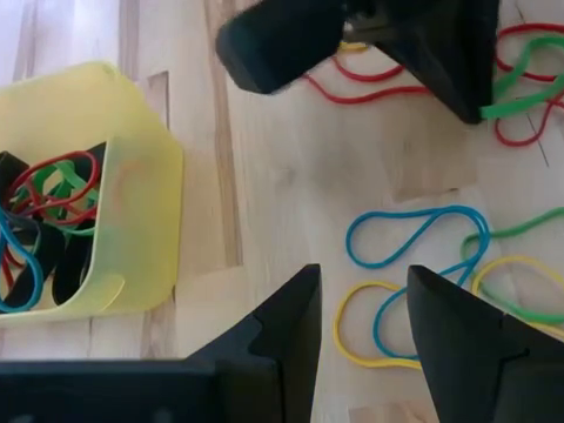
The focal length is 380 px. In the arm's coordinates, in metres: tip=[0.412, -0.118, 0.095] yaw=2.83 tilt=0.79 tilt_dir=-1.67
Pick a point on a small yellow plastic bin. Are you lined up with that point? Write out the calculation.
Small yellow plastic bin: pixel (44, 118)
Where the gripper would land if it went straight down: (388, 322)
Gap right in the image ≈ -0.192 m
Gap up in the image ≈ 0.117 m
Image right, in the arm's axes = (cos(yaw), sin(yaw)) = (cos(2.83), sin(2.83)) = (-0.952, 0.307)
Image up, in the arm's axes = (-sin(yaw), cos(yaw)) = (-0.307, -0.952)
Move = gap right × image right + gap up × image up = -0.192 × (-0.952, 0.307) + 0.117 × (-0.307, -0.952) = (0.147, -0.170) m
New position = tip + move = (0.412, -0.118) + (0.147, -0.170) = (0.559, -0.288) m
Distance to move = √(0.147² + (-0.170)²) = 0.225 m
Lined up (within 0.02 m)? 0.225 ≥ 0.02, so no
